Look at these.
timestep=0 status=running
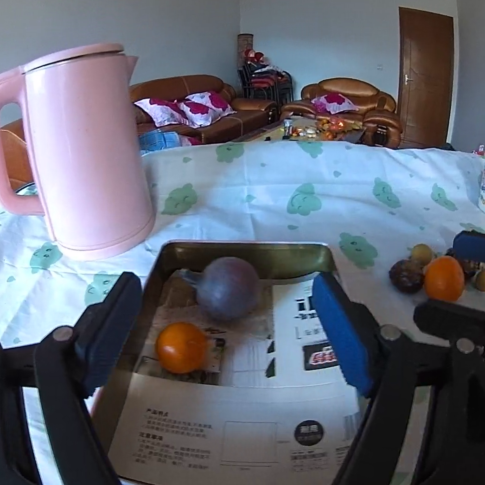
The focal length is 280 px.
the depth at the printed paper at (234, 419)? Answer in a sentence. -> Looking through the camera, the printed paper at (234, 419) is about 14.0 cm away.
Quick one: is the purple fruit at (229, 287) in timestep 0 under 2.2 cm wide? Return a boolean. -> False
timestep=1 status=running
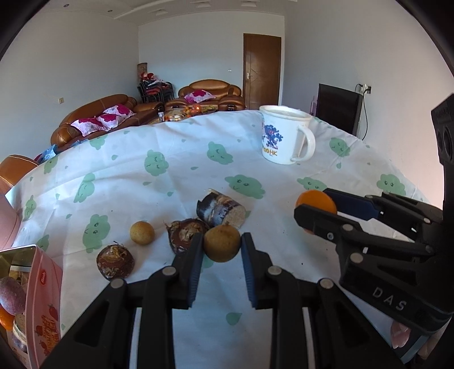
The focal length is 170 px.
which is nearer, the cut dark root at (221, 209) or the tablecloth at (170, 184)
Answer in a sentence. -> Out of the cut dark root at (221, 209) and the tablecloth at (170, 184), closest to the camera is the cut dark root.
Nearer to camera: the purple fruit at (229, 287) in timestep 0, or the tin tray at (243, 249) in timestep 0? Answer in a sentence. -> Looking at the purple fruit at (229, 287) in timestep 0 and the tin tray at (243, 249) in timestep 0, the camera sits closer to the purple fruit.
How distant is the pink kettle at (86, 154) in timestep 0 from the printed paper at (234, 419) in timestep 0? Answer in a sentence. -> The 3D distance between the printed paper at (234, 419) in timestep 0 and the pink kettle at (86, 154) in timestep 0 comes to 26.4 cm.
